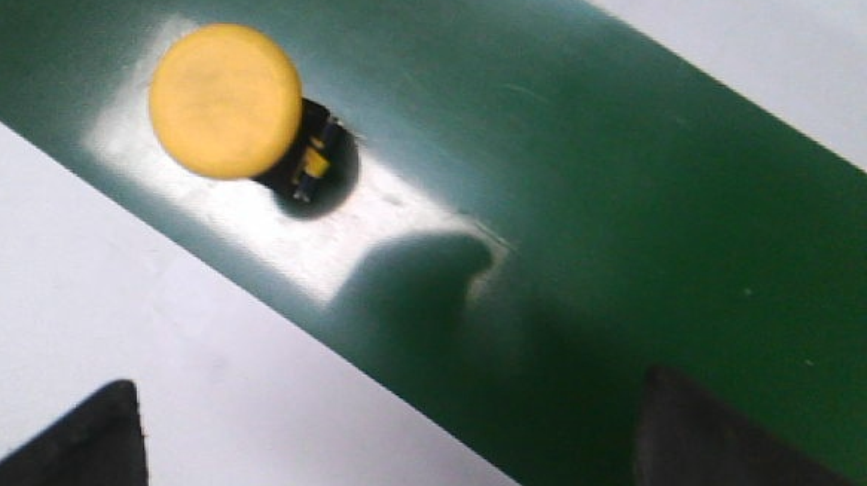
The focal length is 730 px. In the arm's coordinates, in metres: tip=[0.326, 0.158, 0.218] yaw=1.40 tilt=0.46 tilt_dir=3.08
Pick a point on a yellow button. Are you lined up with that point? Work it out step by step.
Yellow button: pixel (223, 88)
Going straight down, the gripper lands at: (423, 362)
Gap right in the picture ≈ -0.037 m
Gap up in the picture ≈ 0.065 m
Picture right, in the arm's axes = (cos(yaw), sin(yaw)) = (cos(1.40), sin(1.40)) = (0.170, 0.985)
Picture up, in the arm's axes = (-sin(yaw), cos(yaw)) = (-0.985, 0.170)
Move = gap right * picture right + gap up * picture up = -0.037 * (0.170, 0.985) + 0.065 * (-0.985, 0.170) = (-0.070, -0.025) m
New position = tip + move = (0.326, 0.158) + (-0.070, -0.025) = (0.256, 0.133) m
Distance to move = sqrt((-0.070)^2 + (-0.025)^2) = 0.074 m
Lined up (within 0.02 m)? 0.074 >= 0.02, so no
